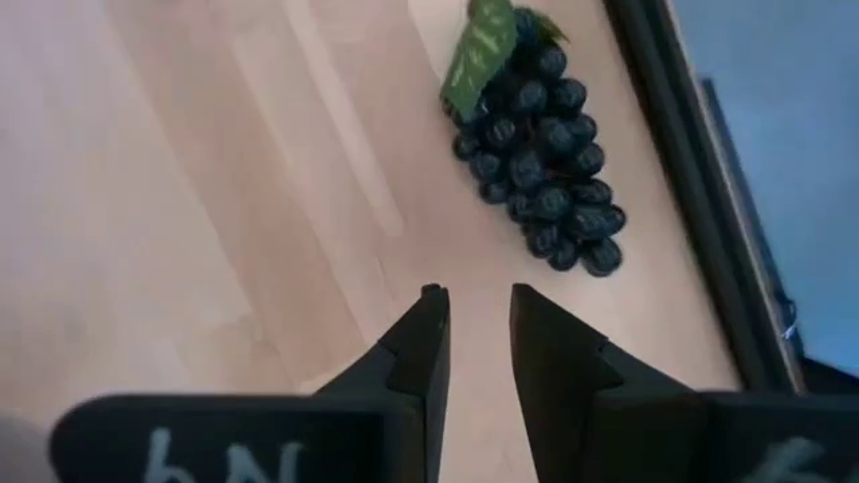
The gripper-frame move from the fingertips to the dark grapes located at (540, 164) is 0.041 meters right, 0.019 meters up and 0.104 meters forward.
